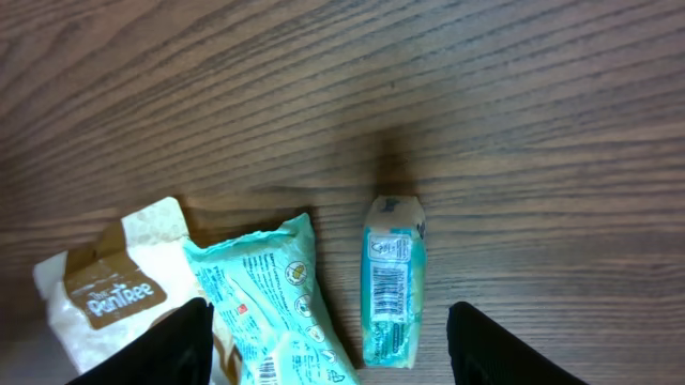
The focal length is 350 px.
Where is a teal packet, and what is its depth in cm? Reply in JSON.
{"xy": [393, 255], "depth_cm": 14.9}
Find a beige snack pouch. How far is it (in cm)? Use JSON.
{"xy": [112, 283], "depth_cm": 23.8}
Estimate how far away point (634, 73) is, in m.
0.16
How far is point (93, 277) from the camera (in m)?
0.24
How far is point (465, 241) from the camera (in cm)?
19.6
